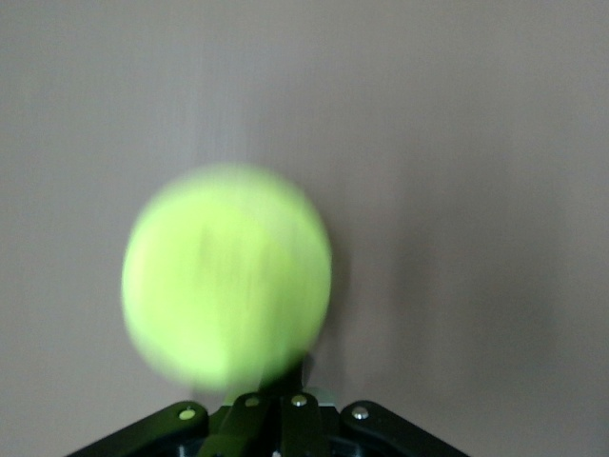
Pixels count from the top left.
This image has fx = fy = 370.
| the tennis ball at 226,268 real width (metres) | 0.077 |
